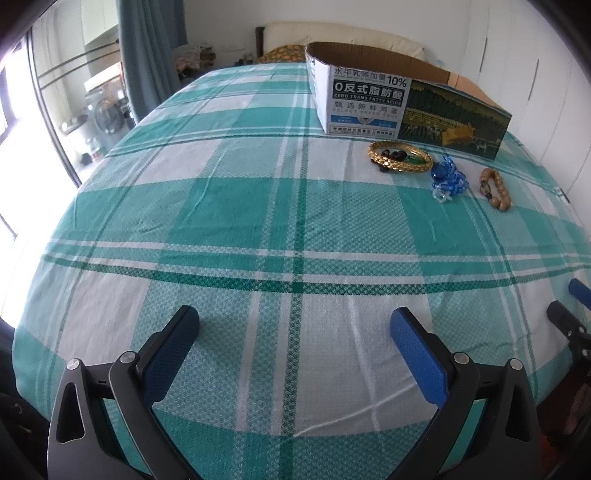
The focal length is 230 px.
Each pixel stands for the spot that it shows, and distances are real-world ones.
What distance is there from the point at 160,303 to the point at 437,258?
175 millimetres

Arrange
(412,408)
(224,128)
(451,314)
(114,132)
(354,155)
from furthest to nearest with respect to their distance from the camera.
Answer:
1. (114,132)
2. (224,128)
3. (354,155)
4. (451,314)
5. (412,408)

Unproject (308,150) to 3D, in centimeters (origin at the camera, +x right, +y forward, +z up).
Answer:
(1.5, 20.2, 8.8)

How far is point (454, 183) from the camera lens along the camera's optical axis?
0.170 meters

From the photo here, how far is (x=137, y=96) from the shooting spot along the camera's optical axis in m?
1.075

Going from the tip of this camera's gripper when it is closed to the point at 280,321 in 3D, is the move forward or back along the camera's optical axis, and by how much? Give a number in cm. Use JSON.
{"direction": "back", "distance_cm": 2.2}

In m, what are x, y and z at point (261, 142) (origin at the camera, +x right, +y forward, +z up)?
(-0.032, 0.212, 0.103)

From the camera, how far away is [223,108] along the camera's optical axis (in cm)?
28.6

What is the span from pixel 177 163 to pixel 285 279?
16.7cm

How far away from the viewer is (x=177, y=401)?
8.1 cm

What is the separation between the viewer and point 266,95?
0.314 m

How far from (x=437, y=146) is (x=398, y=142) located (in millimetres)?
71

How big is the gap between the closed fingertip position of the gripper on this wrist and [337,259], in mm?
37

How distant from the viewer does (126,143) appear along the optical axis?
0.246 metres

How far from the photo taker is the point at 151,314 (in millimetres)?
108

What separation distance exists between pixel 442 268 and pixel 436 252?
13 mm

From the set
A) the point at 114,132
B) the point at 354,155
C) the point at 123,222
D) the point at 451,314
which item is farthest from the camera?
the point at 114,132

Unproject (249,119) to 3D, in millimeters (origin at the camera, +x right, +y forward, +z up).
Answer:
(-55, 252, 158)

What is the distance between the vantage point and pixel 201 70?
1.580 metres

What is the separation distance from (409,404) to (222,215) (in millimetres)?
161

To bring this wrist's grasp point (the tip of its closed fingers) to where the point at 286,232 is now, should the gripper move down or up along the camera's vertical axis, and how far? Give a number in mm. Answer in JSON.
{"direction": "up", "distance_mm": 43}

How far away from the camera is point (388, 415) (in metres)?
0.077

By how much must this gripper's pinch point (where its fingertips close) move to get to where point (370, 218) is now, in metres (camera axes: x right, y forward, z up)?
(0.053, 0.020, 0.053)

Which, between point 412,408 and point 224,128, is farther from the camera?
point 224,128

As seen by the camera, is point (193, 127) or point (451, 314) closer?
point (451, 314)

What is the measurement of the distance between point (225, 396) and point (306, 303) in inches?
2.47

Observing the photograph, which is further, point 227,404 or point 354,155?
point 354,155
